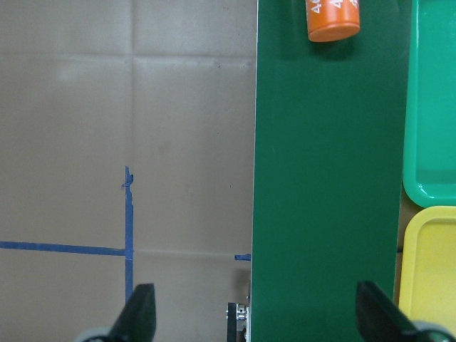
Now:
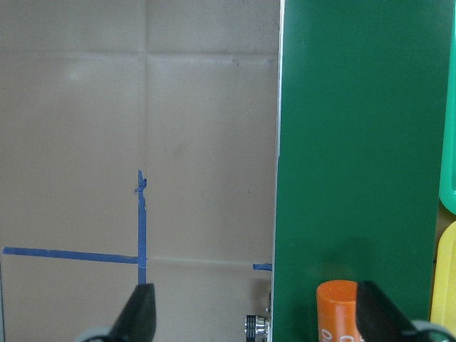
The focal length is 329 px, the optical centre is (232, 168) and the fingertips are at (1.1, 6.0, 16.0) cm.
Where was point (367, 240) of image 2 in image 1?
[337, 233]
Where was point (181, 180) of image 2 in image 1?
[166, 176]
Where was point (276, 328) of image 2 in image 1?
[254, 320]
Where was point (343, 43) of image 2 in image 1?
[311, 50]
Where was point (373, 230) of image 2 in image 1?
[342, 224]
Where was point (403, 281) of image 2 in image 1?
[371, 269]
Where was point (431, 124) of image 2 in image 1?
[392, 125]
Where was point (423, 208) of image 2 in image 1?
[387, 204]
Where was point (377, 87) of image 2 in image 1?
[342, 92]
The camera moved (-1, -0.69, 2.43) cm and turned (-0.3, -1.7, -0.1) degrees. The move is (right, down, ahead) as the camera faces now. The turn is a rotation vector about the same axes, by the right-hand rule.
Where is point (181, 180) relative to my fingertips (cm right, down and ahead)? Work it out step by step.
Same point in image 1: (166, 176)
Lens distortion: small
With the camera's turn undone = (166, 176) rotated by (0.3, 1.7, 0.1) degrees = (176, 174)
Parallax in y = 174 - 180 = -6 px, too small to triangulate
Depth by eye ≈ 39.4 cm
Right of the camera = (x - centre x) × depth / focal length = (181 - 232) × 39.4 / 329 = -6.1 cm
Down from the camera = (y - centre y) × depth / focal length = (180 - 168) × 39.4 / 329 = 1.4 cm
Offset = (right, down, depth) - fingertips = (-6.1, 1.4, 39.4) - (1.1, 6.0, 16.0) = (-7.2, -4.6, 23.4) cm
Would the fingertips close on that exact spot? no
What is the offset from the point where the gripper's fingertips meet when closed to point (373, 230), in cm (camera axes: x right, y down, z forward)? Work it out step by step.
Same point in image 1: (342, 224)
Lens distortion: small
With the camera's turn undone = (342, 224) rotated by (0.3, 1.7, 0.1) degrees = (353, 223)
Parallax in x = 353 - 373 = -20 px
Pixels from centre = 353 - 232 = 121 px
Depth = (focal length × move right - pixels from centre × move ahead) / parallax = (329 × (-1) - 121 × 2.43) / (-20) = (-329 - 294.03) / (-20) = -623.03 / (-20) = 31.2 cm
Right of the camera = (x - centre x) × depth / focal length = (373 - 232) × 31.2 / 329 = 13.4 cm
Down from the camera = (y - centre y) × depth / focal length = (230 - 168) × 31.2 / 329 = 5.9 cm
Offset = (right, down, depth) - fingertips = (13.4, 5.9, 31.2) - (1.1, 6.0, 16.0) = (12.3, -0.1, 15.2) cm
Would the fingertips close on that exact spot? no
